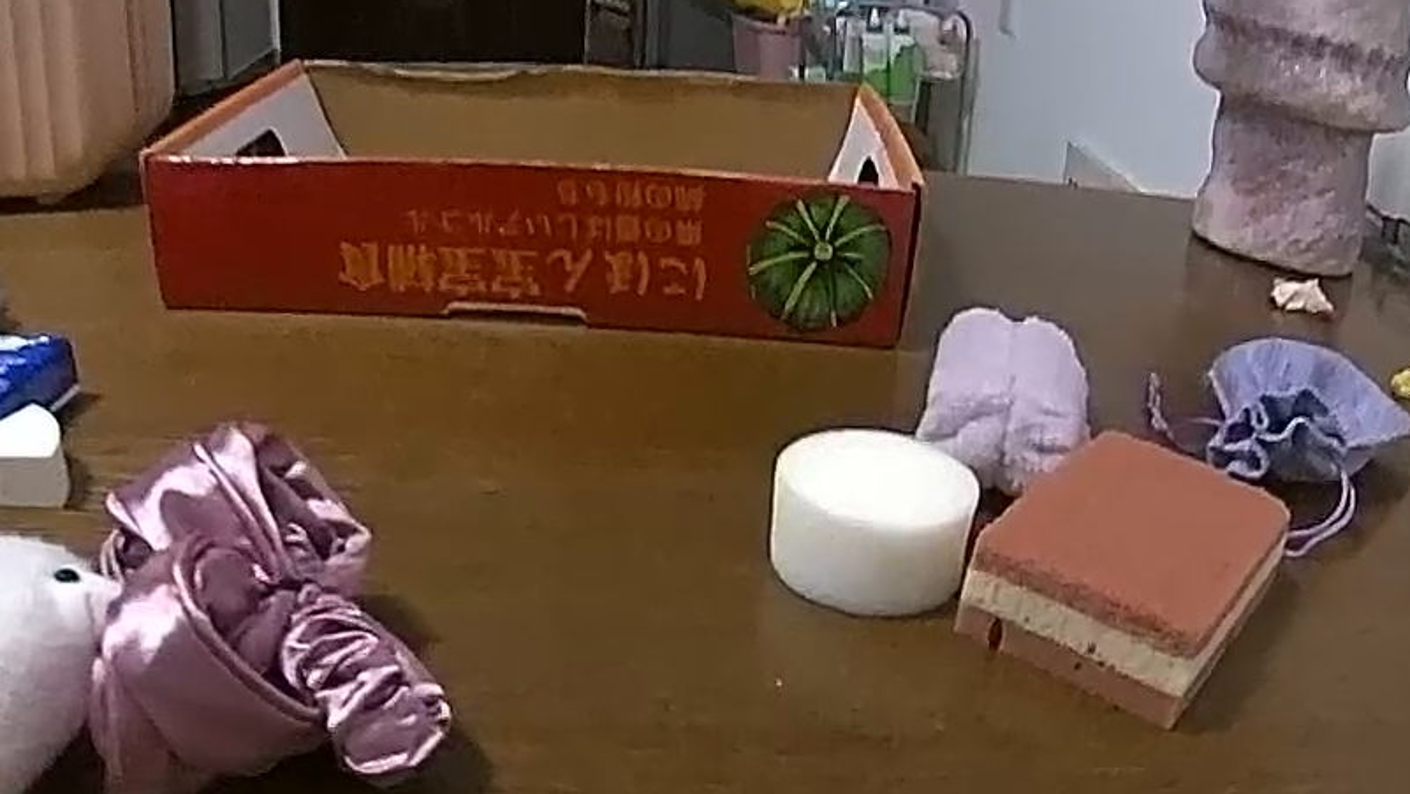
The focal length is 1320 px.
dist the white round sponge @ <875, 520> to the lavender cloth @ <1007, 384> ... 9 cm
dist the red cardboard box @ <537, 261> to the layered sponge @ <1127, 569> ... 28 cm
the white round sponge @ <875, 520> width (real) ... 6 cm
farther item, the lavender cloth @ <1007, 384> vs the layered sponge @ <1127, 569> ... the lavender cloth
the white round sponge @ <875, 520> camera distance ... 35 cm
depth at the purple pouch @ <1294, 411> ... 39 cm
